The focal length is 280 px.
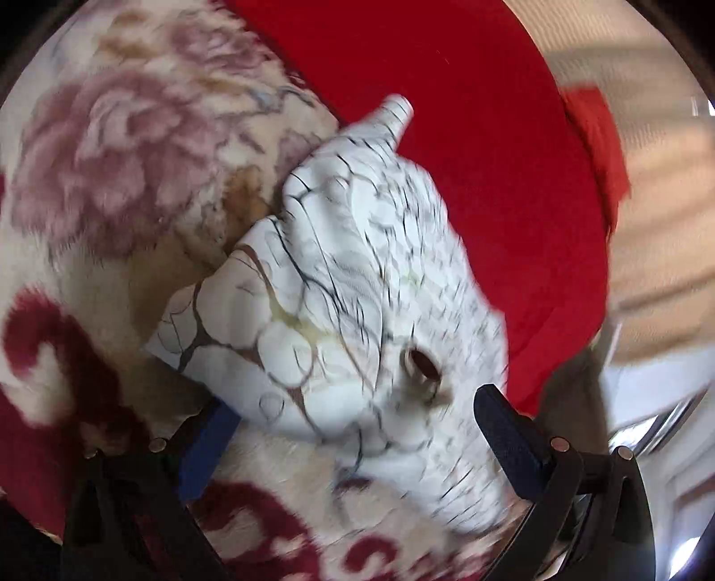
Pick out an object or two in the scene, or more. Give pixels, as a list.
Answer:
- garment (357, 277)
- button (422, 364)

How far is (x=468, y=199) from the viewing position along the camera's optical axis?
1.354 ft

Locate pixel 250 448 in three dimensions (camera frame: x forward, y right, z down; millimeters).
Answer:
(100, -46, 63)

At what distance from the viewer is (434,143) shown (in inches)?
14.29

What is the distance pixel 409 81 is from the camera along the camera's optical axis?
31.1 cm

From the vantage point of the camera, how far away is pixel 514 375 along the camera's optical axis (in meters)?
0.589

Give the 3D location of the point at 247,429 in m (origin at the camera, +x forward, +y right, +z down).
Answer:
(0.103, -0.047, 0.054)

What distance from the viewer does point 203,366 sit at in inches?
3.52

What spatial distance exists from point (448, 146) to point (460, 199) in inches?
3.62

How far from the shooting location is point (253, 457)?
0.099m

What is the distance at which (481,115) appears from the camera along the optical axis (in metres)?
0.357

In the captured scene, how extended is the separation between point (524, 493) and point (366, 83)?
0.451 metres

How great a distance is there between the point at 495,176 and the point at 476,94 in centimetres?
15.9

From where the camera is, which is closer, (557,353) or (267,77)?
(267,77)

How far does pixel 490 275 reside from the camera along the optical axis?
1.553ft

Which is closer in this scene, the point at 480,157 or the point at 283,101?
the point at 283,101

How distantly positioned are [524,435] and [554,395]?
1.109 meters

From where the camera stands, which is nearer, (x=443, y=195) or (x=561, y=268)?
(x=443, y=195)
